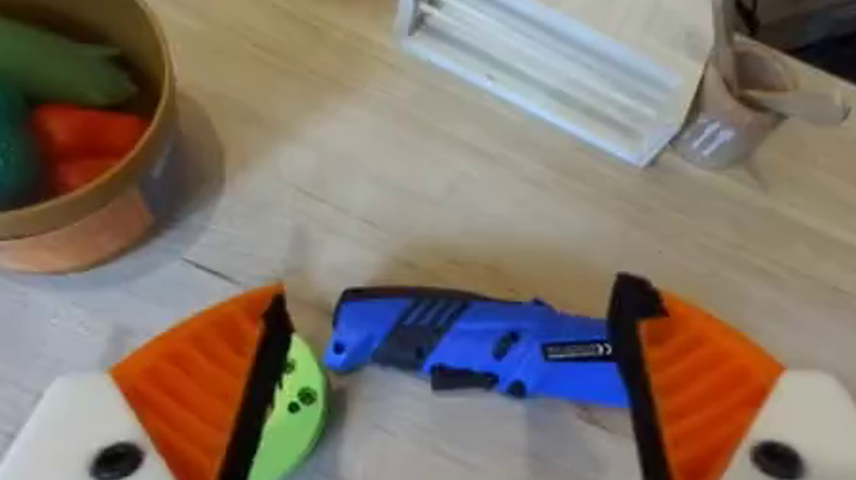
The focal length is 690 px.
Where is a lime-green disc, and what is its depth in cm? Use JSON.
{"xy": [287, 418], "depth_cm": 34.5}
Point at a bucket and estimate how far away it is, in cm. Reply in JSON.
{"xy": [65, 238], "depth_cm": 30.9}
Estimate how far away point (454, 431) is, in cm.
37.7
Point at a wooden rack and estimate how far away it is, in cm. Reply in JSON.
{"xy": [564, 48], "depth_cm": 43.7}
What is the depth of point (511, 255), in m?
0.423
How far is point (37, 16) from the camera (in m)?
0.353
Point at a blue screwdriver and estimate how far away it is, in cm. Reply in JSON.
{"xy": [469, 348], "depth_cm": 35.5}
